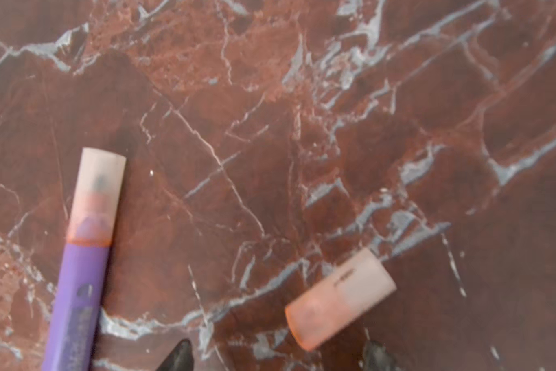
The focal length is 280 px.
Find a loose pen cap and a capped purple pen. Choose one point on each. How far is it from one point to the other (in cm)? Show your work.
Loose pen cap: pixel (340, 298), depth ≈ 9.2 cm
Capped purple pen: pixel (80, 288), depth ≈ 10.7 cm
Offset across the image ≈ 9.7 cm
Depth offset = 10.7 - 9.2 = 1.5 cm
Distance = √(offset across the image² + depth offset²) = √(9.7² + 1.5²) = 9.8 cm
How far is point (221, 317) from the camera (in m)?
0.108
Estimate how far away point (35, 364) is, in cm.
12.1
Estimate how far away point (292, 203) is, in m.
0.107
